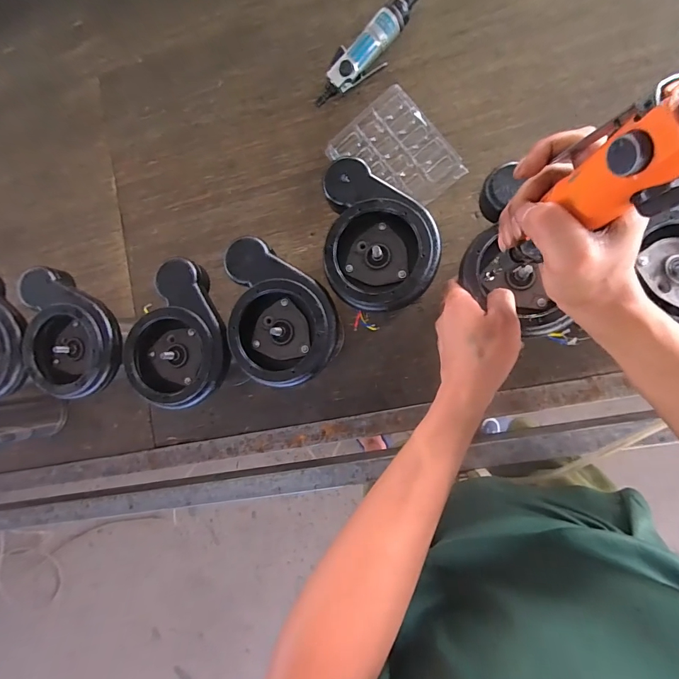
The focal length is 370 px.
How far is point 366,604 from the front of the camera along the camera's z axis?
9.79 inches

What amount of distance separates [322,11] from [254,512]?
4.815ft

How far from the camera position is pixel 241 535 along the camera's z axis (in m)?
1.481

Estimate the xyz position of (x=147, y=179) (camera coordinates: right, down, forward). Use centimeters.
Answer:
(-32.8, -27.4, 63.6)

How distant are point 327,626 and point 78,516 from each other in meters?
0.543

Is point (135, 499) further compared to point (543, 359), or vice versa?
point (135, 499)

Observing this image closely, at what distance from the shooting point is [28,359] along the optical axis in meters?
0.466

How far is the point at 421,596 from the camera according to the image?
333 millimetres

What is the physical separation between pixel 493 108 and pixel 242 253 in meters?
0.430

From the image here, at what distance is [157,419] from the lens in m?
0.636

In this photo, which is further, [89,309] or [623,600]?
[89,309]

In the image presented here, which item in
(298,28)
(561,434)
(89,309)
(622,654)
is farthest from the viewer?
(298,28)

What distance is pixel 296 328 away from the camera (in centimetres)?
41.4

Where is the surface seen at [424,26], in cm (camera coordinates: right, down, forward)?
(12.9, -47.5, 56.6)

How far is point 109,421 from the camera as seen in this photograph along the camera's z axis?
2.102 ft

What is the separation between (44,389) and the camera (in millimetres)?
442

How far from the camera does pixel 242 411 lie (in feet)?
1.965

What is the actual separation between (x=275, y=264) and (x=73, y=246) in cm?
47.3

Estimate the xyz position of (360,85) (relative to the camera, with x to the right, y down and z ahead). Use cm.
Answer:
(3.3, -39.6, 58.1)

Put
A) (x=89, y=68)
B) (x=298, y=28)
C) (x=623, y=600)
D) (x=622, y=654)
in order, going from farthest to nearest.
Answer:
(x=89, y=68) > (x=298, y=28) > (x=623, y=600) > (x=622, y=654)

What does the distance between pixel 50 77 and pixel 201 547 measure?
1.579m

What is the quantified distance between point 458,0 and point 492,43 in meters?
0.086

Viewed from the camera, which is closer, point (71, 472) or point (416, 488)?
point (416, 488)
